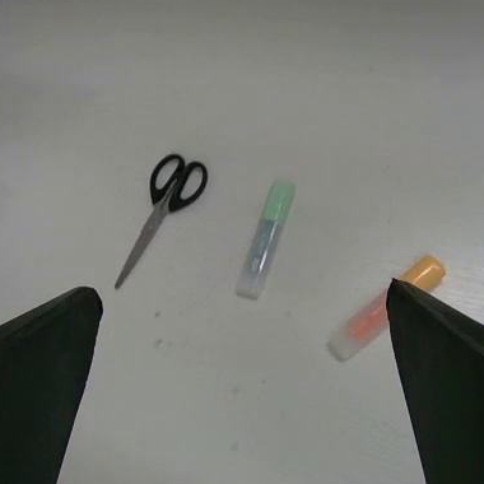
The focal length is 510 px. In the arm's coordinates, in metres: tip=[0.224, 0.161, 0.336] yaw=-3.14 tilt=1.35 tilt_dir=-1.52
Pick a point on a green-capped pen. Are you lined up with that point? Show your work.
Green-capped pen: pixel (266, 255)
Where the gripper would land if lowered straight down: (338, 417)
Offset right in the image: about -0.056 m
Offset up in the image: about 0.149 m
Image right, in the arm's axes = (cos(yaw), sin(yaw)) = (cos(-3.14), sin(-3.14)) = (-1.000, -0.002)
Image up, in the arm's axes = (-sin(yaw), cos(yaw)) = (0.002, -1.000)
Move = offset right * image right + offset up * image up = -0.056 * (-1.000, -0.002) + 0.149 * (0.002, -1.000) = (0.056, -0.149) m
Target = tip + move = (0.224, 0.161) + (0.056, -0.149) = (0.280, 0.012) m
Length of the move = sqrt(0.056^2 + (-0.149)^2) = 0.159 m
Lined up (within 0.02 m)? 0.159 >= 0.02, so no
